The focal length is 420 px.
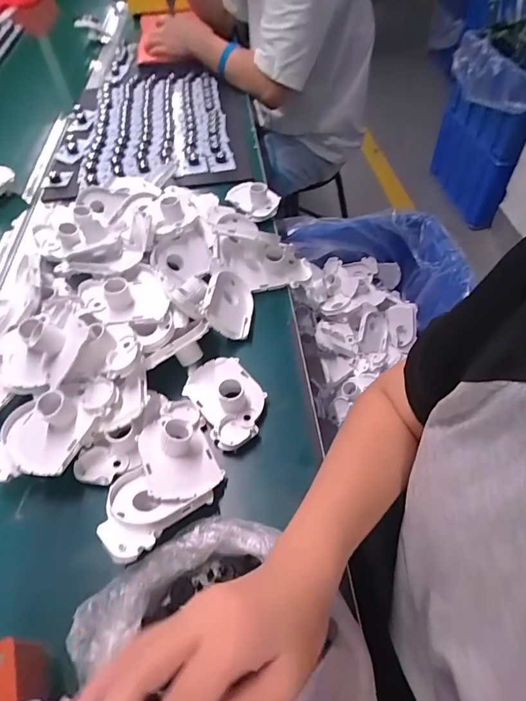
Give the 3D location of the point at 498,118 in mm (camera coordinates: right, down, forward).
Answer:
(739, -729, 1317)

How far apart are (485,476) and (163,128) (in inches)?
31.06

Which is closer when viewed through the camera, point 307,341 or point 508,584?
point 508,584

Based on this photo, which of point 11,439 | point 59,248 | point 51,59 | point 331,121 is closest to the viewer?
point 11,439

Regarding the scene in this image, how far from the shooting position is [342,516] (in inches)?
11.24

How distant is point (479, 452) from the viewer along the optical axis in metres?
0.254

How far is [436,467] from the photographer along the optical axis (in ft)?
0.923

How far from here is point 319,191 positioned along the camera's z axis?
1.225 metres

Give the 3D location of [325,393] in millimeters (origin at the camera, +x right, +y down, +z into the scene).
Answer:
(104, 72, 695)

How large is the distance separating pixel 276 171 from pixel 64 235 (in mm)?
683

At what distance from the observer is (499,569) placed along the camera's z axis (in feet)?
0.785

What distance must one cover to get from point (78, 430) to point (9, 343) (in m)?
0.158

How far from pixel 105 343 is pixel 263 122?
87.1cm

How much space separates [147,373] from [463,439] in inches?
11.67

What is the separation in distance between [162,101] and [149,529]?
83.7 cm

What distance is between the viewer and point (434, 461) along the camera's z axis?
0.284 metres

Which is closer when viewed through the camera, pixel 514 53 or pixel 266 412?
pixel 266 412

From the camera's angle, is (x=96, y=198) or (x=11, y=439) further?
(x=96, y=198)

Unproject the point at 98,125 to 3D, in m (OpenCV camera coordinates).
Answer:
(-0.318, -0.437, 0.812)

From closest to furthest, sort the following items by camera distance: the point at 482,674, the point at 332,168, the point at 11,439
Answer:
1. the point at 482,674
2. the point at 11,439
3. the point at 332,168

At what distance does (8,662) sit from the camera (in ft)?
0.849

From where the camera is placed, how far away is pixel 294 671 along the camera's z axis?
0.204 metres

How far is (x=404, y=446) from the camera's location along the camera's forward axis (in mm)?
347
